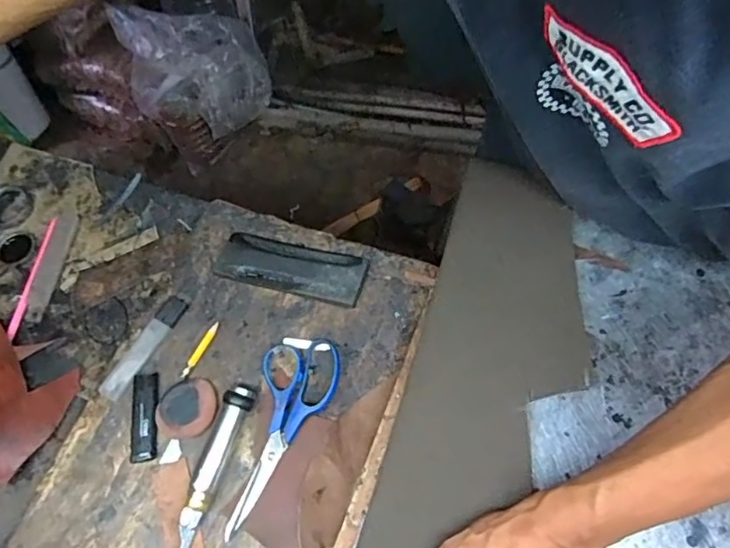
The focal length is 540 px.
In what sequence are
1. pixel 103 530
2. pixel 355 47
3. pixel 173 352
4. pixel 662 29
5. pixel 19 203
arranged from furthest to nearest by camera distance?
pixel 355 47
pixel 19 203
pixel 173 352
pixel 103 530
pixel 662 29

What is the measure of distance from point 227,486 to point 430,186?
4.139 ft

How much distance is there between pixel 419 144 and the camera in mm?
1684

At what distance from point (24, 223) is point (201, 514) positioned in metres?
0.402

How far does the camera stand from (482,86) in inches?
64.43

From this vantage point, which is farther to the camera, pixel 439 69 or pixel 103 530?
pixel 439 69

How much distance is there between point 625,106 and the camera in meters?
0.250

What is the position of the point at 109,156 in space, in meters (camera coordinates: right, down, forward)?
(-0.818, -0.377, 1.727)

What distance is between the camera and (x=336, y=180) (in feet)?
5.581

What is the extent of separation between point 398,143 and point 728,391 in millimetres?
1454

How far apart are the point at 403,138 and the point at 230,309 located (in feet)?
4.124

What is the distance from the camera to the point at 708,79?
20.7cm

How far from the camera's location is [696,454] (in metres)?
0.324

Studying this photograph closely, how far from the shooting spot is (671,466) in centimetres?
33.4

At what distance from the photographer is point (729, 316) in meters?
0.476

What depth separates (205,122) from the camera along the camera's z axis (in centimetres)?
149.9

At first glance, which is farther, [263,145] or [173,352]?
[263,145]

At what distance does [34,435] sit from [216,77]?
1.194 meters

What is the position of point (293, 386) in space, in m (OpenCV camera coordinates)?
(-0.065, 0.103, 0.492)

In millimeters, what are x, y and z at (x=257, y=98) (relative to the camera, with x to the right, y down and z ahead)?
(-303, -497, 1527)

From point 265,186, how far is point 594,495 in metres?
1.470

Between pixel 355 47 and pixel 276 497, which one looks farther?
pixel 355 47

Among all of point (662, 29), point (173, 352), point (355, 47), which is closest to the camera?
point (662, 29)
